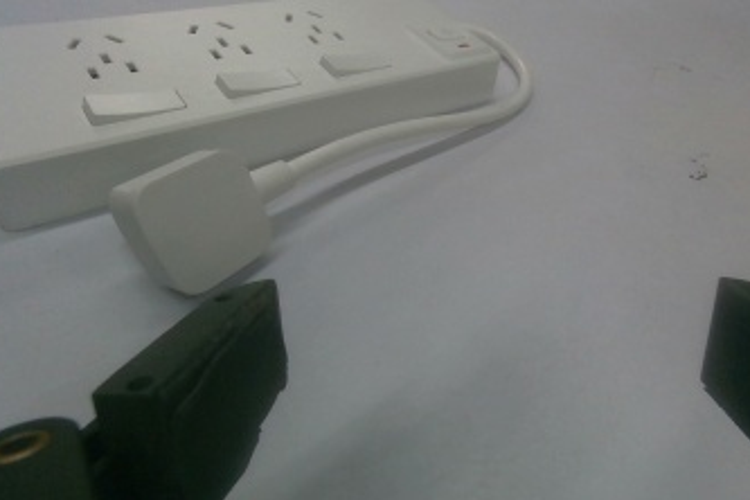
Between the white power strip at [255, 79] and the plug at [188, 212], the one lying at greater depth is the white power strip.
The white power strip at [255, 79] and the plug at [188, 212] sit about 78 millimetres from each other.
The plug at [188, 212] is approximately 39 millimetres in width.
